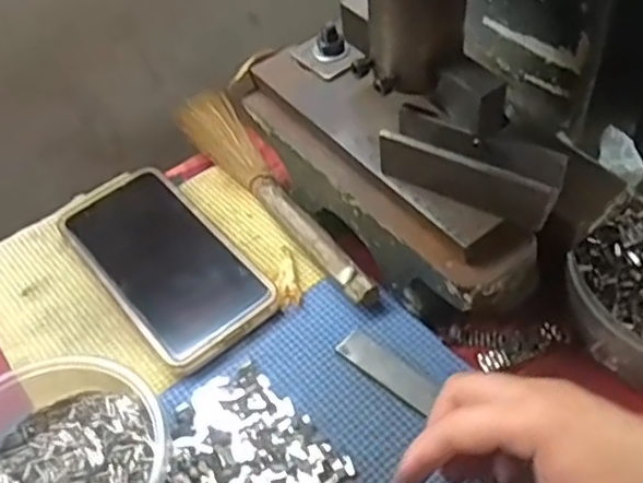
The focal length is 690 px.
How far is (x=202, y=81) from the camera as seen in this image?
25.66 inches

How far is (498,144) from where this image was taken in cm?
34.1

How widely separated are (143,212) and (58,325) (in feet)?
0.288

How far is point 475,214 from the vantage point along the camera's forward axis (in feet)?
1.135

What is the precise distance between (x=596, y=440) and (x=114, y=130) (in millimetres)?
517

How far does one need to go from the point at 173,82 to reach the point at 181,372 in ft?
1.087

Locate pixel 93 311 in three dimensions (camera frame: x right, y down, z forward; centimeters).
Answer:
(-13.9, 4.3, 43.2)

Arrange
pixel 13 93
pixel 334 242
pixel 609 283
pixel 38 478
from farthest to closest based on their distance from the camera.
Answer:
pixel 13 93 → pixel 334 242 → pixel 609 283 → pixel 38 478

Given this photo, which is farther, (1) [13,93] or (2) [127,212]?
(1) [13,93]

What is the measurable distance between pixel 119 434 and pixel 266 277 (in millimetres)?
127

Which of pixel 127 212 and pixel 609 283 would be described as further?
pixel 127 212

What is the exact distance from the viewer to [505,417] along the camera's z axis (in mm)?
279

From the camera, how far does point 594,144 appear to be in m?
0.421

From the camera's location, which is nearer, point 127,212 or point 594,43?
point 594,43

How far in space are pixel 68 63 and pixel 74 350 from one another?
27.3 centimetres

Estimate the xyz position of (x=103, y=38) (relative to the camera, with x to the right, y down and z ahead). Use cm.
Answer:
(-17.9, -16.6, 57.8)

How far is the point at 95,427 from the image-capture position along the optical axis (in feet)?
1.146

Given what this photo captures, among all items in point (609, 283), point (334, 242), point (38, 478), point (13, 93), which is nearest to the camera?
point (38, 478)

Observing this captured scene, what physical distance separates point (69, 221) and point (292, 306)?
0.164 m

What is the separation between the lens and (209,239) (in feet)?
1.453

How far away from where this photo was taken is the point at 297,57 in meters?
0.445

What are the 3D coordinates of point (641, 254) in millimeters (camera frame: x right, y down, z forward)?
(184, 7, 387)

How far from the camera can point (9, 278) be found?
45.8cm
